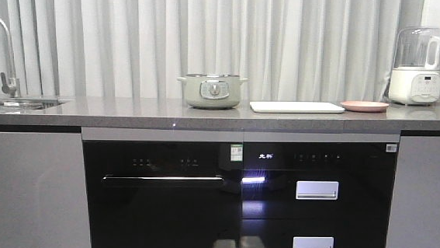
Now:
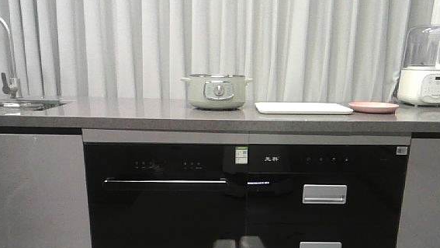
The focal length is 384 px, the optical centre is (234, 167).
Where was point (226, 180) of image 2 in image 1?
[221, 177]
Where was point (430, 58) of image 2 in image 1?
[419, 59]
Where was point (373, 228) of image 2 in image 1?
[364, 223]
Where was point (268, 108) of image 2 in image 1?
[262, 107]
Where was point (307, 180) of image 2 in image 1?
[300, 177]
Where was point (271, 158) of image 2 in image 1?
[265, 156]
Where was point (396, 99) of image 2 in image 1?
[387, 99]
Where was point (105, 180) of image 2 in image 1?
[104, 177]
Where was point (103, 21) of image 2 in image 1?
[101, 22]
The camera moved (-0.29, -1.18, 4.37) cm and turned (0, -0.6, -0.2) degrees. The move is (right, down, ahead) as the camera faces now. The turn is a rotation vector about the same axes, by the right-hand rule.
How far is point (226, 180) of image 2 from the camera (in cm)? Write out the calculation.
In image 1: (221, 177)
Lens distortion: small
Corrected for the turn = (221, 177) rotated by (0, 0.6, 0.2) degrees = (225, 177)
Disparity in y = 177 - 180 = -3 px, too small to triangulate
Depth: about 142.5 cm
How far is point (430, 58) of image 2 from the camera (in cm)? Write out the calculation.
In image 1: (419, 59)
Lens distortion: small
Corrected for the turn = (419, 59) rotated by (0, 0.6, 0.2) degrees = (424, 59)
Disparity in x = 424 - 430 = -6 px, too small to triangulate
Depth: about 181.7 cm
